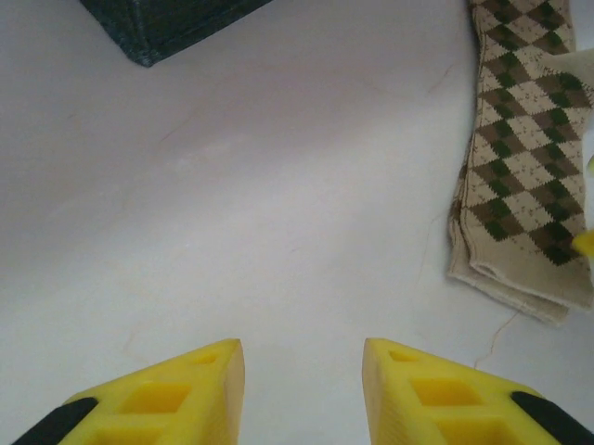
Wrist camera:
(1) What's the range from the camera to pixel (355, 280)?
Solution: 185 mm.
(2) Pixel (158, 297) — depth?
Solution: 164 mm.
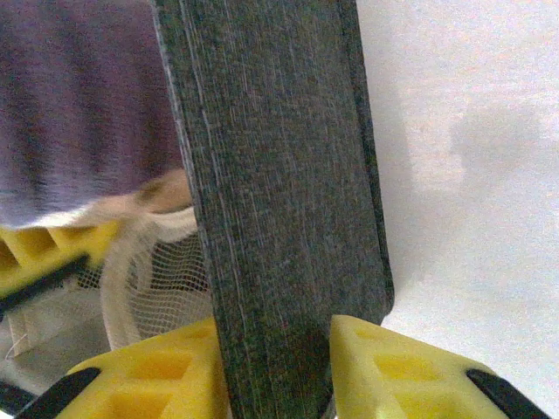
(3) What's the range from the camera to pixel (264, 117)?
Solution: 79 mm.
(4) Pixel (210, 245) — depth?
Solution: 62 mm.
